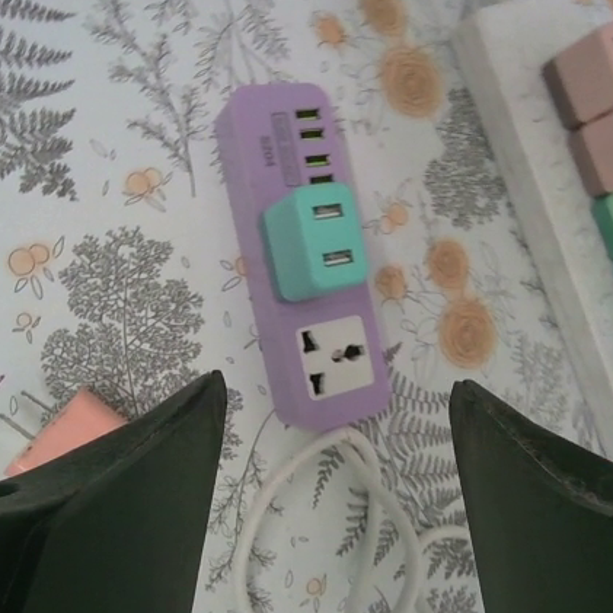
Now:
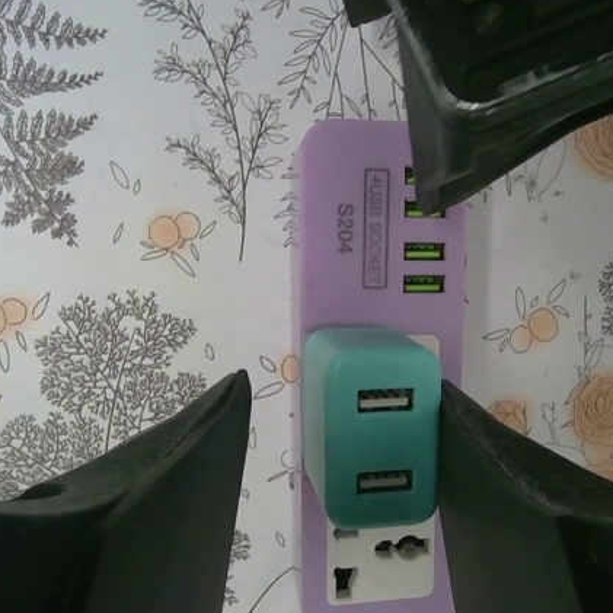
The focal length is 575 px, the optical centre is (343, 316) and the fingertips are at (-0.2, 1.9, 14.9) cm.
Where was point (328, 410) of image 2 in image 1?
[299, 226]
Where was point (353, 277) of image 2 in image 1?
[279, 180]
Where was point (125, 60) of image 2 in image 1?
[88, 71]
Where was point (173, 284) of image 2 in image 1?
[151, 219]
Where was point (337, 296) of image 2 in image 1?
[271, 192]
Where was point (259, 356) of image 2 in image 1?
[219, 260]
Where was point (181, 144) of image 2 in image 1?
[137, 123]
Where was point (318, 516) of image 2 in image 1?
[290, 332]
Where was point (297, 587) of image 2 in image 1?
[281, 419]
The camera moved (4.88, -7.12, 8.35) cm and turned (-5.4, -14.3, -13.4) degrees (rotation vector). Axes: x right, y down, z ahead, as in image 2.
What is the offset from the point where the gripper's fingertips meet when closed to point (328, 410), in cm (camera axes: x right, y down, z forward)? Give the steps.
Match in image 1: (299, 226)
Lens distortion: small
Without the rotation = (299, 226) rotated by (5.4, 14.3, 13.4) degrees = (473, 177)
Shift in y = 177 - 410 = -233 px
Pixels from centre = 177 - 316 = -139 px
Depth = (focal length * move down - pixels from centre * move ahead) / shift = (575 * (-7.12) - (-139) * 8.35) / (-233) = (-4094 - (-1160.65)) / (-233) = -2933.35 / (-233) = 12.6 cm
Right of the camera = (x - centre x) * depth / focal length = (328 - 343) * 12.6 / 575 = -0.3 cm
Down from the camera = (y - centre y) * depth / focal length = (410 - 316) * 12.6 / 575 = 2.1 cm
Offset = (right, down, depth) - fingertips = (-0.3, 2.1, 12.6) - (-0.2, 1.9, 14.9) = (-0.1, 0.2, -2.3) cm
Would closing now pinch that exact spot? maybe
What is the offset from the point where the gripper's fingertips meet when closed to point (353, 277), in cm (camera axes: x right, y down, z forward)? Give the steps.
Match in image 1: (279, 180)
Lens distortion: small
Without the rotation = (279, 180) rotated by (5.4, 14.3, 13.4) degrees = (464, 125)
Shift in y = 125 - 277 = -152 px
Pixels from centre = 125 - 316 = -191 px
Depth = (focal length * move down - pixels from centre * move ahead) / shift = (575 * (-7.12) - (-191) * 8.35) / (-152) = (-4094 - (-1594.85)) / (-152) = -2499.15 / (-152) = 16.4 cm
Right of the camera = (x - centre x) * depth / focal length = (353 - 343) * 16.4 / 575 = 0.3 cm
Down from the camera = (y - centre y) * depth / focal length = (277 - 316) * 16.4 / 575 = -1.1 cm
Offset = (right, down, depth) - fingertips = (0.3, -1.1, 16.4) - (-0.2, 1.9, 14.9) = (0.5, -3.0, 1.5) cm
Would closing now pinch that exact spot? no
